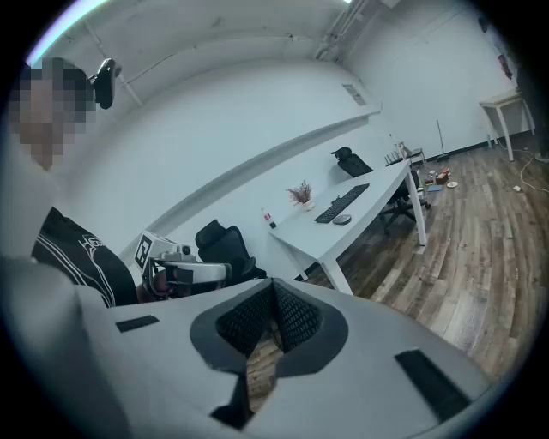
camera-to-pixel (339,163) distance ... 1.32m.
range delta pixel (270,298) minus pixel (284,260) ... -1.32m.
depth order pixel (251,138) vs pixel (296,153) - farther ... Pixel (296,153).
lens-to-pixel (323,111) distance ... 1.48m.
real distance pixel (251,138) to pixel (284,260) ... 1.36m.
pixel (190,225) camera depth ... 1.19m.
